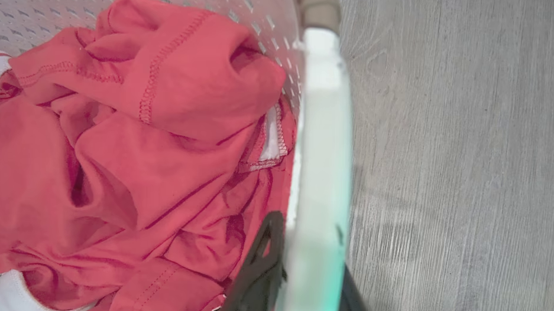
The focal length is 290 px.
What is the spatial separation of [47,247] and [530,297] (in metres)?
0.494

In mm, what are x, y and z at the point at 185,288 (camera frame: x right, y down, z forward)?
(-50, 73, 158)

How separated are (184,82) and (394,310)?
36.3 cm

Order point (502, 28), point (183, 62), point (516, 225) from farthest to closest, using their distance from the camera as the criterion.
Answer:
point (502, 28) → point (516, 225) → point (183, 62)

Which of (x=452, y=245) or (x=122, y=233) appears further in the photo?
(x=452, y=245)

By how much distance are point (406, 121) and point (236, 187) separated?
0.952 ft

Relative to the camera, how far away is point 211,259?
165 millimetres

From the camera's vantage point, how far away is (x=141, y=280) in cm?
15.5

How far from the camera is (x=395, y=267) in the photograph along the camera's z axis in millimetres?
354

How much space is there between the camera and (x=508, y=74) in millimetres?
373

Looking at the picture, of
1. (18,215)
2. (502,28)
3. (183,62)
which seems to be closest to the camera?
(183,62)

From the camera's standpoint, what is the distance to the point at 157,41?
0.125 m

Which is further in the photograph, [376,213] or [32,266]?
[376,213]

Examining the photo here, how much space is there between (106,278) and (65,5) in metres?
0.154

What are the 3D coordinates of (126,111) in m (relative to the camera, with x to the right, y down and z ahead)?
(-0.066, -0.020, 0.133)

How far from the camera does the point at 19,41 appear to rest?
0.188 m

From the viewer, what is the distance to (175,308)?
0.151 metres

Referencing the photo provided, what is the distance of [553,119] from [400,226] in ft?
0.807

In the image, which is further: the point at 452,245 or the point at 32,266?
the point at 452,245

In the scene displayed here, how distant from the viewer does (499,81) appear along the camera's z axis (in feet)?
1.224

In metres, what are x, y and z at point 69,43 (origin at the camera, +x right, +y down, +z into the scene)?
(-0.107, -0.057, 0.155)

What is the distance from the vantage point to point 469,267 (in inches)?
13.63

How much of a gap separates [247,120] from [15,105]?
13.9 cm
